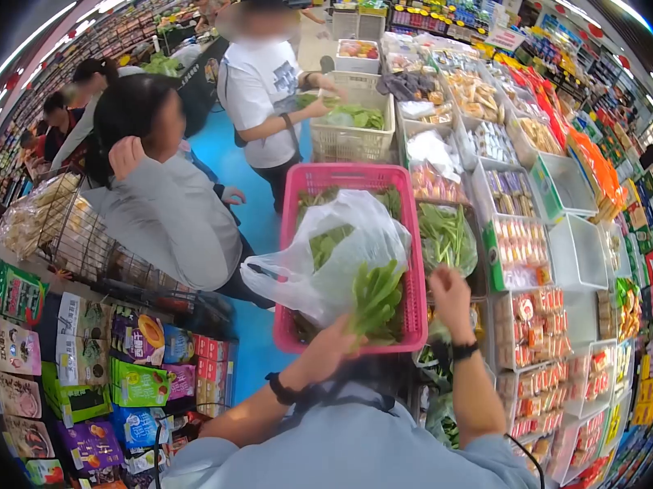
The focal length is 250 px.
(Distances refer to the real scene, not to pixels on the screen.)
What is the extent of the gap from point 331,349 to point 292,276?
267mm

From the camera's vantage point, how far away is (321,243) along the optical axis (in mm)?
754

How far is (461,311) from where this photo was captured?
428mm

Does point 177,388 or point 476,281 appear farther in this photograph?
point 177,388

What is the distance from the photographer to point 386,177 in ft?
2.858

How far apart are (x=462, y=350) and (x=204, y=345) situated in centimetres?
133.9

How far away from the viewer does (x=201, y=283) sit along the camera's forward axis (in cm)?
47.4

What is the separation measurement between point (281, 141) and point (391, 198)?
55.7cm

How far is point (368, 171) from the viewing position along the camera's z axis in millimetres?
875

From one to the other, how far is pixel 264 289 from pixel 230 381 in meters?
1.144

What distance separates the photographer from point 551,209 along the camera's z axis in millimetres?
717

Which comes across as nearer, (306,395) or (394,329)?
(306,395)

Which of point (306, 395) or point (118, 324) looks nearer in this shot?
point (306, 395)

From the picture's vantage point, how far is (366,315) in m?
0.383

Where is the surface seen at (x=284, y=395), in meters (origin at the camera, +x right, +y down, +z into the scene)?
(-0.073, 0.258, 0.369)

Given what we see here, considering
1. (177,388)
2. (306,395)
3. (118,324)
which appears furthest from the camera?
(177,388)

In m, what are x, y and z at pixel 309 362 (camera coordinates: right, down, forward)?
(-0.029, 0.189, 0.373)

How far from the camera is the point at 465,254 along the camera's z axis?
2.446 ft

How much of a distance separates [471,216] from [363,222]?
540 millimetres

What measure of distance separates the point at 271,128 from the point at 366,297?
2.407 feet

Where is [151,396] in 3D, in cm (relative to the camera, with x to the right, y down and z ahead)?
(-71.7, 61.1, 68.9)

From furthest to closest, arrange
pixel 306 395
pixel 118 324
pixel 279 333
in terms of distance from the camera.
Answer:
1. pixel 118 324
2. pixel 279 333
3. pixel 306 395

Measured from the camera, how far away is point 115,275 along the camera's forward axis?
1257mm
